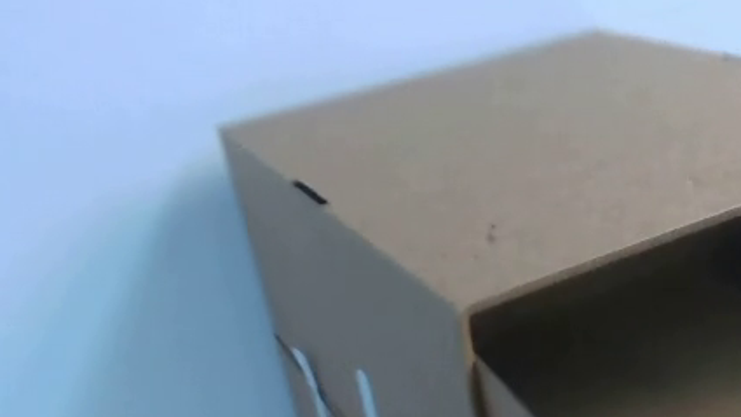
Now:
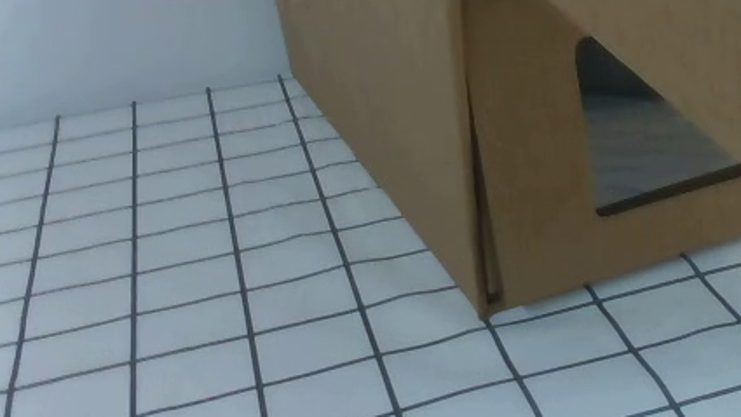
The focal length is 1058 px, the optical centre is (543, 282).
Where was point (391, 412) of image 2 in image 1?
out of view
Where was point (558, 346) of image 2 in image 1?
out of view
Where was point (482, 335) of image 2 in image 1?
out of view
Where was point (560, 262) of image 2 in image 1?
out of view
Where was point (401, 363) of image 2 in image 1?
out of view
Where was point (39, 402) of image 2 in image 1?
out of view
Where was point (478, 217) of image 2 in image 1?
out of view
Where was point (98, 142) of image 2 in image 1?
out of view
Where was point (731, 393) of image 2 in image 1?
out of view
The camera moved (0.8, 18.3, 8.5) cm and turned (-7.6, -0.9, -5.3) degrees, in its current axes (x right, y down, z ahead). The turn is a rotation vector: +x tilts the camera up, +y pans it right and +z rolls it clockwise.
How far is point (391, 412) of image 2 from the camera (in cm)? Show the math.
Match in image 1: out of view, so can't triangulate
Depth ≈ 40.1 cm
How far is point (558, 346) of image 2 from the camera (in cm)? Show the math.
Match in image 1: out of view, so can't triangulate
Depth ≈ 42.5 cm
